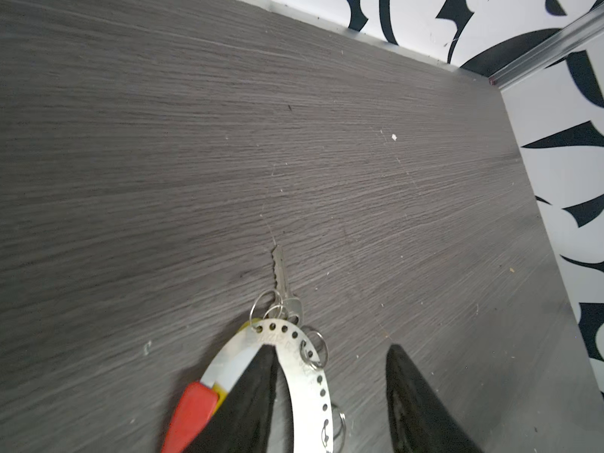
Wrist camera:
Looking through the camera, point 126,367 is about 13.1 cm away.
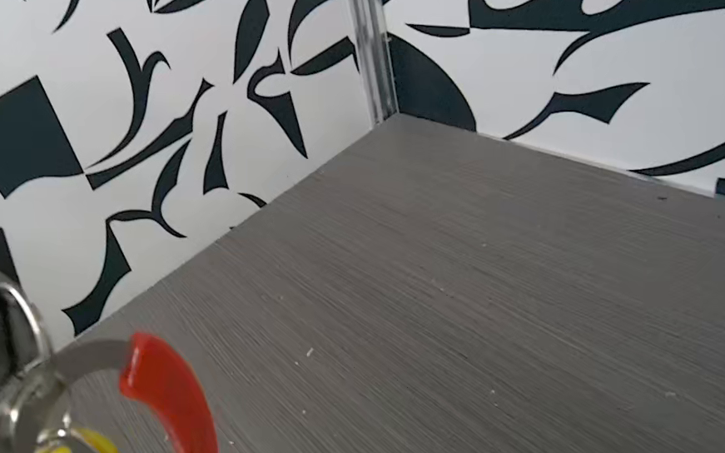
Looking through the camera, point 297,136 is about 89.4 cm away.
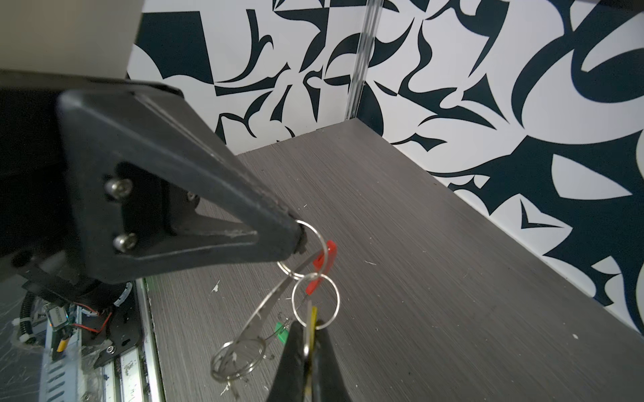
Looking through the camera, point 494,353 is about 36.3 cm away.
